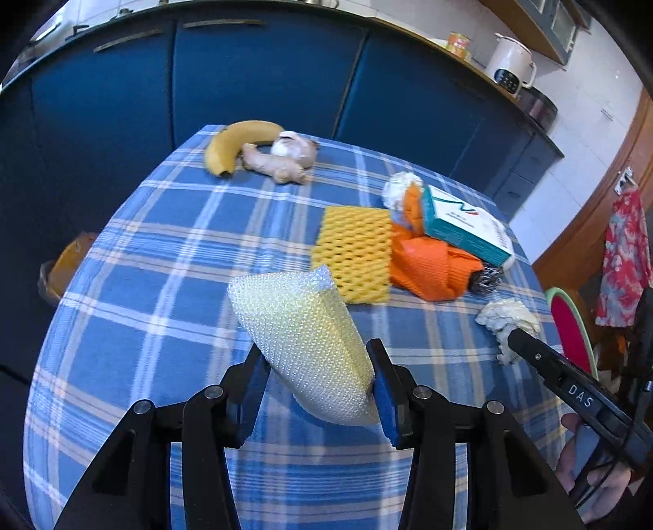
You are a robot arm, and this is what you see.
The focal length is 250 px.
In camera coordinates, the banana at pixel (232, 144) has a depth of 24.6 centimetres.
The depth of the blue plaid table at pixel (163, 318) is 14.2 centimetres.
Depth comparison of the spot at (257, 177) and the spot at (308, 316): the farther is the spot at (257, 177).
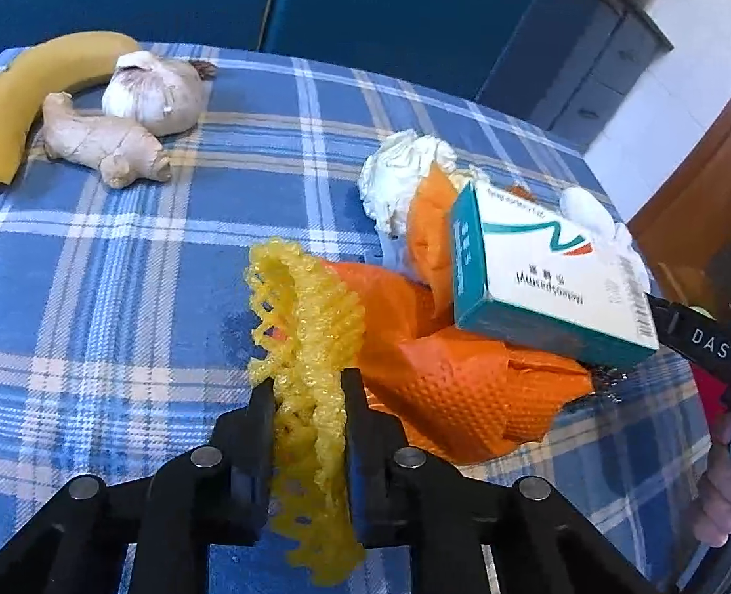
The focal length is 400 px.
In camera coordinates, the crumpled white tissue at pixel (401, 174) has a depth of 15.7 centimetres.
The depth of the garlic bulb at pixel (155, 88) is 15.4 centimetres.
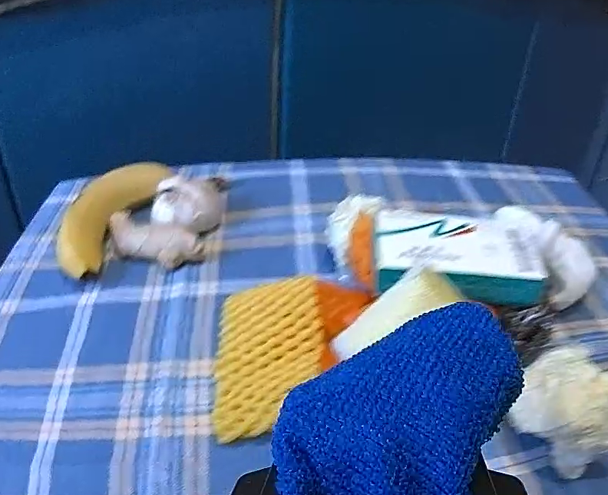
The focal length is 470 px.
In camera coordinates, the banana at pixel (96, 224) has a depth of 33.6 centimetres.
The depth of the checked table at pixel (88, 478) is 19.6 centimetres.
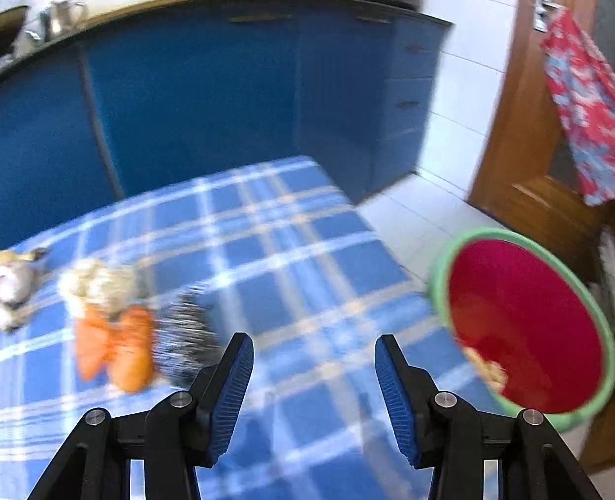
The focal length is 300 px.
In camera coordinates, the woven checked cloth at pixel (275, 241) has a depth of 27.7 centimetres.
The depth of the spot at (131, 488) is 12.2 centimetres.
